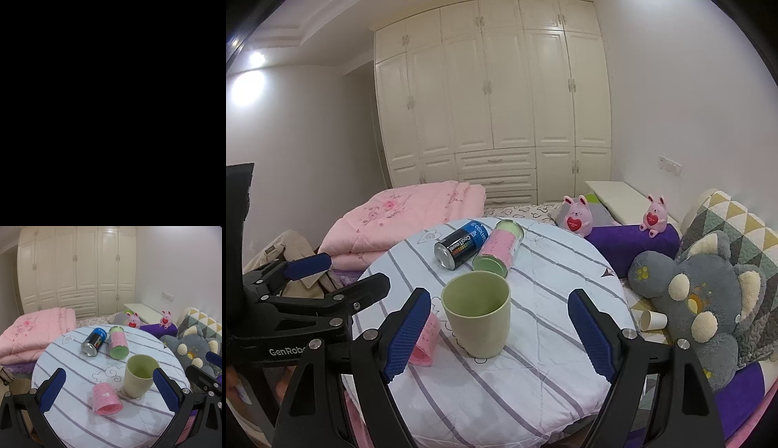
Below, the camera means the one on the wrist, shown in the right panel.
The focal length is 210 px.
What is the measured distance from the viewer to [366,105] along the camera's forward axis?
2.444 metres

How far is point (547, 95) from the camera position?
5.221ft

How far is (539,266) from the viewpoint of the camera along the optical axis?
0.411 meters

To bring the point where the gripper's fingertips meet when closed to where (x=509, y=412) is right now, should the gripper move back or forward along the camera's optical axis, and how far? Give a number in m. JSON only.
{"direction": "forward", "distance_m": 0.049}

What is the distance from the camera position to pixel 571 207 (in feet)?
2.360

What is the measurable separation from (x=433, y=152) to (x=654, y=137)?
1933 millimetres

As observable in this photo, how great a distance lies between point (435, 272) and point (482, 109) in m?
1.795

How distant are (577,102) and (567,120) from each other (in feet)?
0.687

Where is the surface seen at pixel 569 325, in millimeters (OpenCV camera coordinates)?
(104, 129, 277)

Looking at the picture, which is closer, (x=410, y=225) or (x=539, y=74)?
(x=410, y=225)

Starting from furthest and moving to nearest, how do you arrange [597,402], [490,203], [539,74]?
[490,203] > [539,74] > [597,402]

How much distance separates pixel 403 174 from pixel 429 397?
2265 millimetres

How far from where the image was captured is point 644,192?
1281 millimetres

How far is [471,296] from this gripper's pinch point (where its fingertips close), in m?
0.145

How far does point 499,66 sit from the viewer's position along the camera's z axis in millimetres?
1482

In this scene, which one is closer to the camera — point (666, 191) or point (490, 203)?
point (666, 191)

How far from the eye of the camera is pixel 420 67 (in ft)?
4.882

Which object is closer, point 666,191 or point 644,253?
point 644,253

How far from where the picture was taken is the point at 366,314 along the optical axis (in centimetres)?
31.9

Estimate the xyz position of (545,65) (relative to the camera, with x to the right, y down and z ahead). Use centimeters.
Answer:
(43.0, -156.0, 143.4)

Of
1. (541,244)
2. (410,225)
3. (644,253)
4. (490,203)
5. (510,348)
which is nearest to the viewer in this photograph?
(510,348)

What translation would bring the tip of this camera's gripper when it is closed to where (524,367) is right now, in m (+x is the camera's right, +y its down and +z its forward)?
(0.032, 0.129, 0.100)

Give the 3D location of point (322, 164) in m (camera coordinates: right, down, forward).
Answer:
(-2.169, -0.892, 1.856)

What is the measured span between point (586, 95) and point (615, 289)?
1959mm

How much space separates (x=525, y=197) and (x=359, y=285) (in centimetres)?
207.9

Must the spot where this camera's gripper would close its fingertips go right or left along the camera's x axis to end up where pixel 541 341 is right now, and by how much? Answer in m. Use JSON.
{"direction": "right", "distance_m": 0.059}

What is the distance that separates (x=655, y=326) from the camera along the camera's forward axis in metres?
0.504
